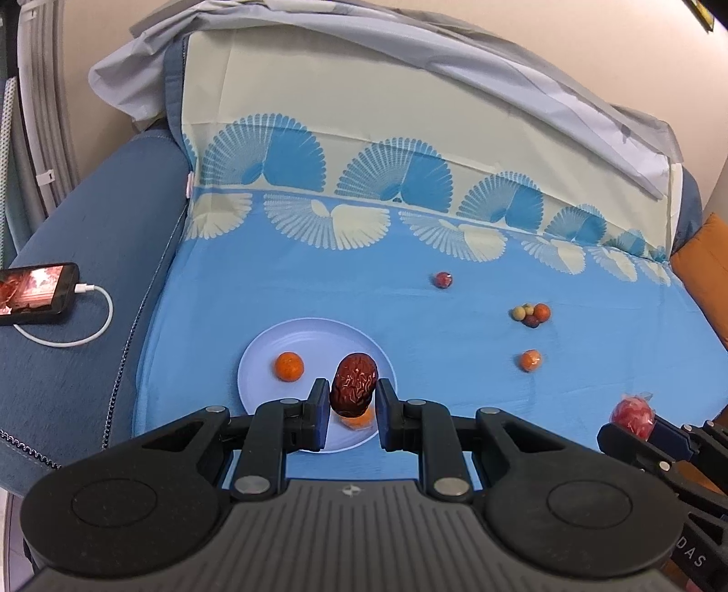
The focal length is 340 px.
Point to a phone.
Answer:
(33, 293)

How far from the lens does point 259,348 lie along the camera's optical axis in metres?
0.43

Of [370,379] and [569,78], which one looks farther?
[569,78]

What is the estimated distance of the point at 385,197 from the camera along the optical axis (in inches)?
29.15

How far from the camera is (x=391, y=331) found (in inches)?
20.60

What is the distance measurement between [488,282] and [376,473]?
457mm

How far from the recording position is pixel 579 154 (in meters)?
0.72

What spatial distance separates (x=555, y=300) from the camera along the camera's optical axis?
0.66 meters

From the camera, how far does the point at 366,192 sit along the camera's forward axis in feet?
2.39

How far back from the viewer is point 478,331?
55.6 cm

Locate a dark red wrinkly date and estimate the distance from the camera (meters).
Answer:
(355, 385), 0.144 meters

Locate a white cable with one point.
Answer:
[111,309]

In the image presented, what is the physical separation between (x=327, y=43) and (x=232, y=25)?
198mm

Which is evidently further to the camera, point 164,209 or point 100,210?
point 164,209

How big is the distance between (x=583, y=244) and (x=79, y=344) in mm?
1182

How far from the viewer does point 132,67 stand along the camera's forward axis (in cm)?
44.4

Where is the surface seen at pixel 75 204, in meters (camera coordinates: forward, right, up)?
(0.355, -0.409, 0.146)

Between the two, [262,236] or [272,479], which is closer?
[272,479]

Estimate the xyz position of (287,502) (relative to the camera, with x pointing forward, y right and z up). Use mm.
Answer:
(56, -13, -38)

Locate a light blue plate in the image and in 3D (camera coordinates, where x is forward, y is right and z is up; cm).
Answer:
[314,332], at (47.6, -5.6, -4.0)

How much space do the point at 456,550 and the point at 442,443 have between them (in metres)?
0.03
